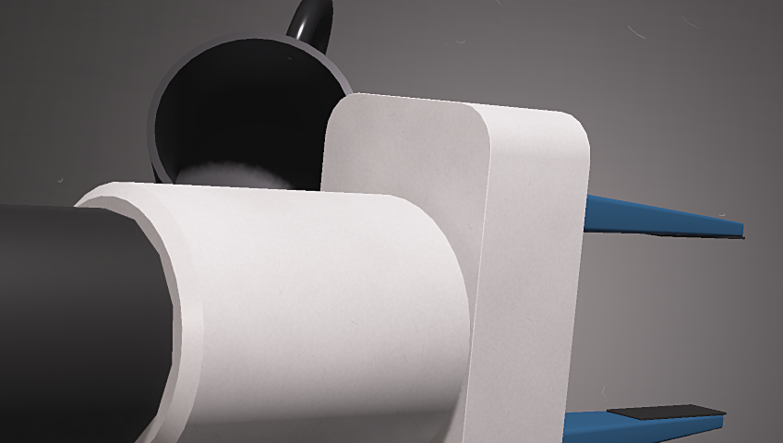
whats closer to the camera the spot at pixel (574, 401) or the spot at pixel (238, 419)
Reply in plain English.
Between the spot at pixel (574, 401) and the spot at pixel (238, 419), the one that comes first in depth is the spot at pixel (238, 419).
The spot at pixel (217, 168) to the spot at pixel (574, 401), how far? Reply in plain English.
As the crow flies, the spot at pixel (217, 168) to the spot at pixel (574, 401) is 17.2 cm.
Work out how far the spot at pixel (235, 334) is from the camera's viewpoint. Reply in plain English.
Along the camera's viewing axis, the spot at pixel (235, 334) is 37.6 cm out.
please estimate depth for the spot at pixel (613, 204)
Reply in plain English.
The distance between the lens and the spot at pixel (613, 204) is 47.7 cm.
What distance is the spot at pixel (217, 168) from the camera at? Reply in plain English.
The depth of the spot at pixel (217, 168) is 77.1 cm.
